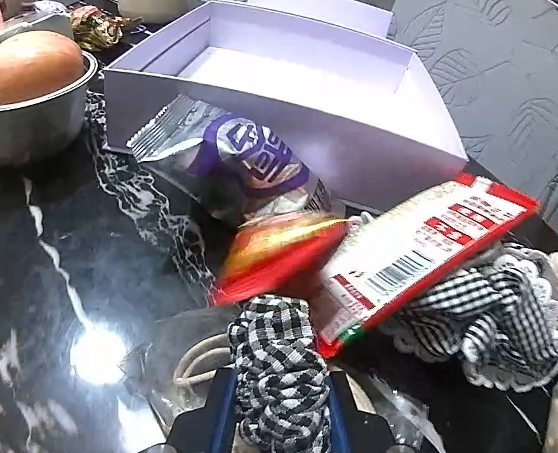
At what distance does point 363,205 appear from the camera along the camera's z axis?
242 mm

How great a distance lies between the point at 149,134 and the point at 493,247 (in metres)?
0.17

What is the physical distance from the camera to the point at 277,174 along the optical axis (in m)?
0.18

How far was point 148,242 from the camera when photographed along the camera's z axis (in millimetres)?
193

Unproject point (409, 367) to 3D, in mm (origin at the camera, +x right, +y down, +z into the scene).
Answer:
(64, 67, 171)

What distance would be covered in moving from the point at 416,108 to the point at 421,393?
0.817ft

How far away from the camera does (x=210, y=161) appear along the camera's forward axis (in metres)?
0.17

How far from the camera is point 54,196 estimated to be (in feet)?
0.67

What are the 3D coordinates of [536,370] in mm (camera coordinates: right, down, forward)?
(128, 66, 152)

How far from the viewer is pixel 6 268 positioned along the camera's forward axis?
0.16 meters

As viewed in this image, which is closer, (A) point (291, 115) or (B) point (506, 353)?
(B) point (506, 353)

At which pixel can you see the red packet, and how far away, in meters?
(431, 257), 0.155 meters

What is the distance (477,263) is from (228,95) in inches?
6.01

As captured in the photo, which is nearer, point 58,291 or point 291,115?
point 58,291

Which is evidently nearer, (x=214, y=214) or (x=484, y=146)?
(x=214, y=214)

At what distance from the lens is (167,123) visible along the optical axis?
0.17m

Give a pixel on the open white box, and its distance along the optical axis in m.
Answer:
[279, 73], 0.366 m

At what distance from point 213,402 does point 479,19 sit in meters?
0.67

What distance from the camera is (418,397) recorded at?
0.526 ft

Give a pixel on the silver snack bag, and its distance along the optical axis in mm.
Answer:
(240, 155), 173 mm
